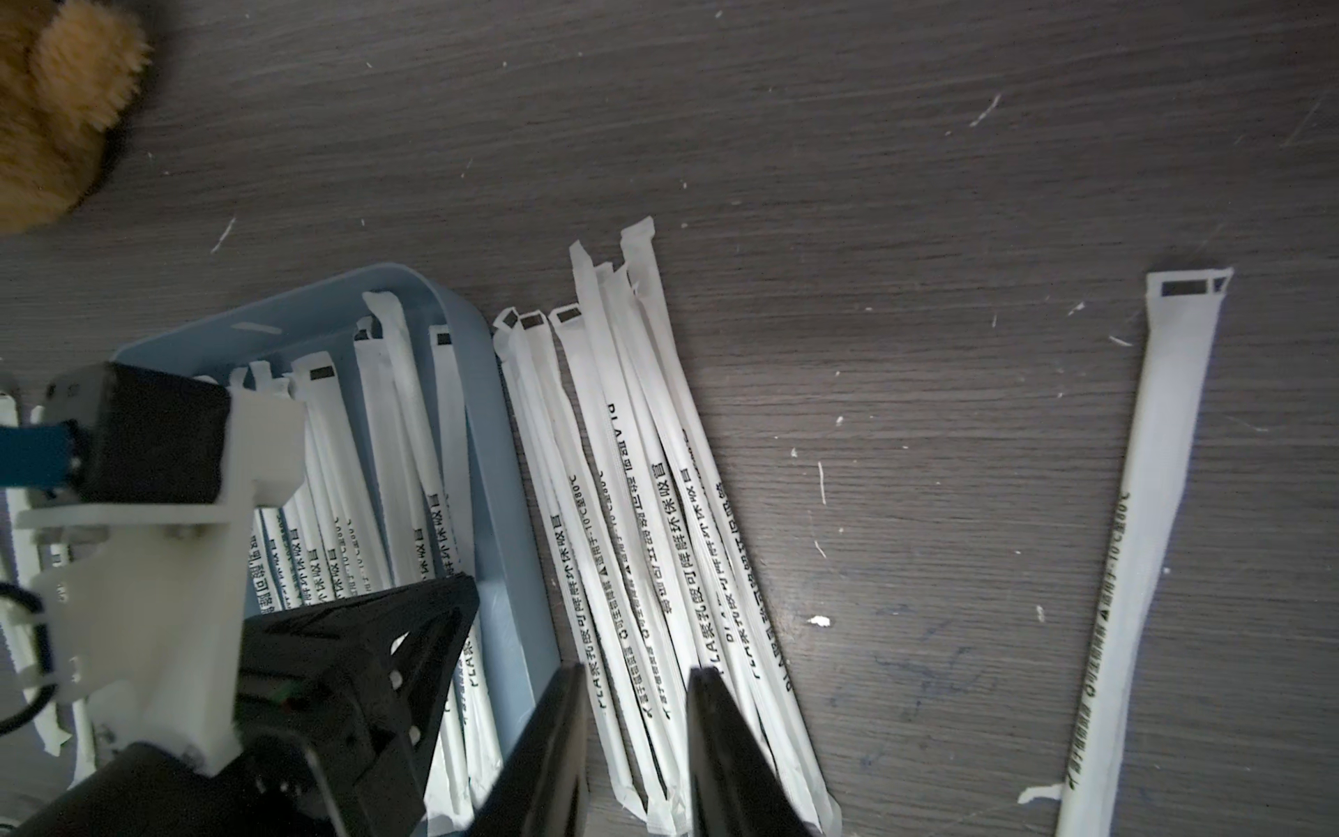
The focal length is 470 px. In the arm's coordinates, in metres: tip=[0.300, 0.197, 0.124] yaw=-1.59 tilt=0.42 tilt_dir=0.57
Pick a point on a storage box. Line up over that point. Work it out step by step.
Storage box: at (508, 508)
Where the gripper would land: (715, 521)
Offset right in the image ≈ -0.087 m
Offset up in the image ≈ 0.002 m
Image right, in the arm's axes = (cos(yaw), sin(yaw)) = (cos(-1.59), sin(-1.59)) = (-0.019, -1.000)
Image up, in the arm's axes = (-sin(yaw), cos(yaw)) = (1.000, -0.019)
Move = offset right × image right + offset up × image up = -0.087 × (-0.019, -1.000) + 0.002 × (1.000, -0.019) = (0.004, 0.087) m
Goal = tip + move = (0.300, 0.197) + (0.004, 0.087) = (0.304, 0.284) m
Distance to move = √(0.004² + 0.087²) = 0.087 m
Lined up to begin with (within 0.02 m)? 0.087 ≥ 0.02, so no
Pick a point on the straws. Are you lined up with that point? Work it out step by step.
Straws: at (417, 464)
Where the gripper would land: (715, 521)
Offset right in the image ≈ -0.144 m
Offset up in the image ≈ 0.014 m
Image right, in the arm's axes = (cos(yaw), sin(yaw)) = (cos(-1.59), sin(-1.59)) = (-0.019, -1.000)
Image up, in the arm's axes = (-sin(yaw), cos(yaw)) = (1.000, -0.019)
Move = offset right × image right + offset up × image up = -0.144 × (-0.019, -1.000) + 0.014 × (1.000, -0.019) = (0.017, 0.144) m
Goal = tip + move = (0.300, 0.197) + (0.017, 0.144) = (0.317, 0.341) m
Distance to move = √(0.017² + 0.144²) = 0.145 m
Lined up (within 0.02 m)? 0.145 ≥ 0.02, so no
